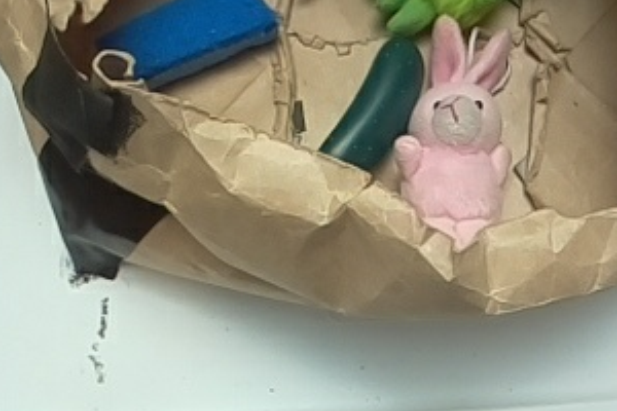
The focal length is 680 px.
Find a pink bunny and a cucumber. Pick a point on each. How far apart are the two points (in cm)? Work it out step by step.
Pink bunny: pixel (455, 138), depth: about 25.9 cm
Cucumber: pixel (375, 103), depth: about 27.4 cm
Gap across the image: about 3.4 cm
Depth gap = 27.4 - 25.9 = 1.5 cm
Distance = sqrt(gap across the image^2 + depth gap^2) = sqrt(3.4^2 + 1.5^2) = 3.7 cm
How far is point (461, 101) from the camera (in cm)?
25.7
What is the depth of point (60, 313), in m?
0.291
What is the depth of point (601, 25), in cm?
29.3
